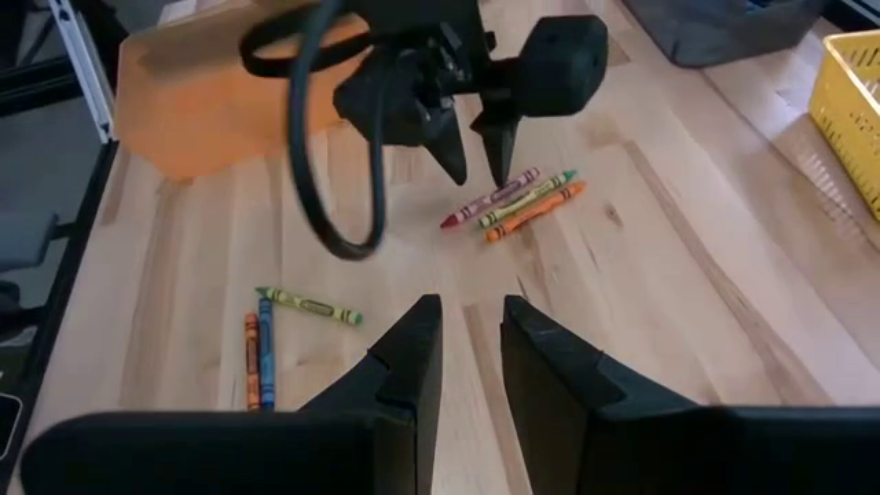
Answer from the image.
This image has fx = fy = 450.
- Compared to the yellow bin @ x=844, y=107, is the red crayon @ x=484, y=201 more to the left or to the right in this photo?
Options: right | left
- left
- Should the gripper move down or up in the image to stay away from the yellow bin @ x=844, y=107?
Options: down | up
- down
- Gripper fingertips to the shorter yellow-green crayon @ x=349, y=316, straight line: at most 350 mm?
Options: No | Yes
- Yes
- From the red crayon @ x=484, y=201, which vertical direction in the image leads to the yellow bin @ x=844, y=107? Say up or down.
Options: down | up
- up
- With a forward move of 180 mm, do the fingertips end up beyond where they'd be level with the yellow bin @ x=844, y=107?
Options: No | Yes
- No
